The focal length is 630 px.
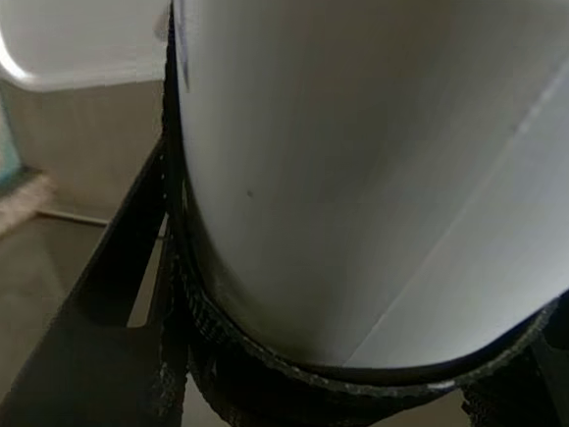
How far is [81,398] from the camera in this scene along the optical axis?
0.074m

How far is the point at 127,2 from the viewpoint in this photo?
314mm

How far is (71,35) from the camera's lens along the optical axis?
1.094ft

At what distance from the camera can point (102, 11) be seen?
32.1 centimetres

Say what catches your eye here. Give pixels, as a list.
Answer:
- bottle (419, 73)

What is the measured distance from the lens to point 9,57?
350 millimetres

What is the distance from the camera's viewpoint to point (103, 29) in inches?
12.85

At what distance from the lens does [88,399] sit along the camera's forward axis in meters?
0.074

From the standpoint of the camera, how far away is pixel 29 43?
34.2 centimetres
